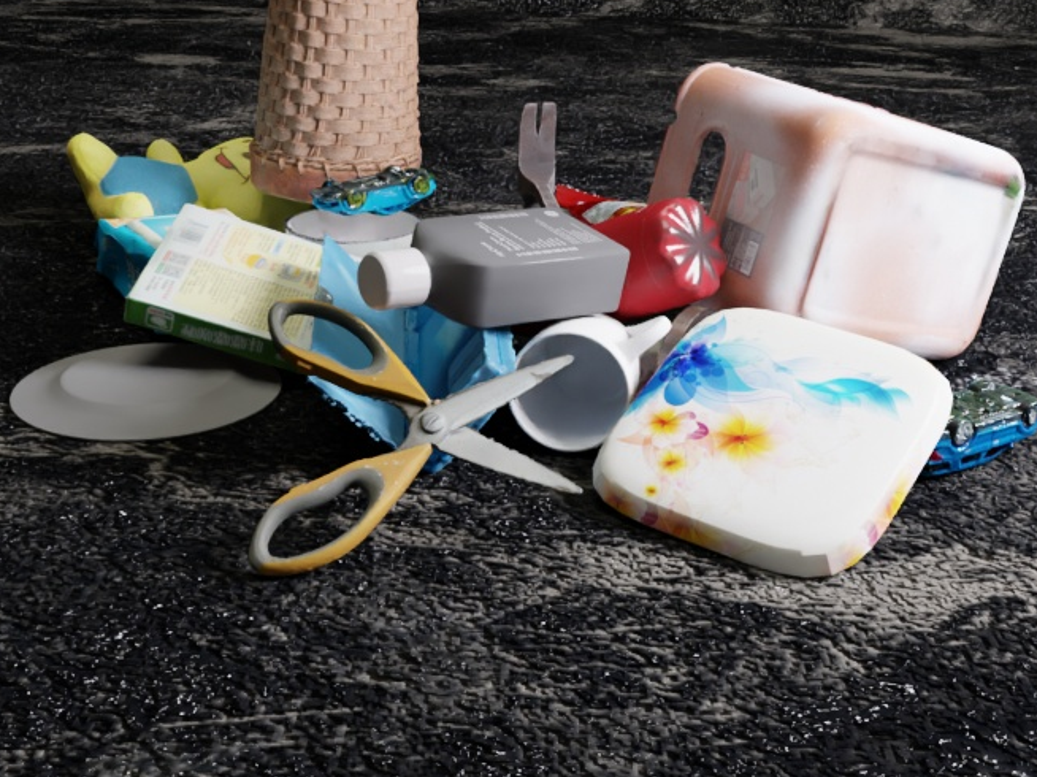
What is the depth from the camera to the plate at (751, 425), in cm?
88.1
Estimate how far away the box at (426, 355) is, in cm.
97.8
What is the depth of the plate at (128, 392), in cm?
101.1
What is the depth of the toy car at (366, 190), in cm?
121.4
